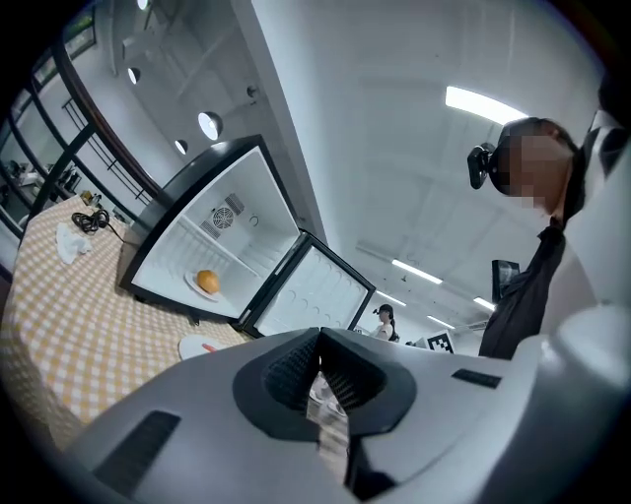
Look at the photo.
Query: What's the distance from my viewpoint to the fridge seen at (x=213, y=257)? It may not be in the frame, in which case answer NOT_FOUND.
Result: 536 mm
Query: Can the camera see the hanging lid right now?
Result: No
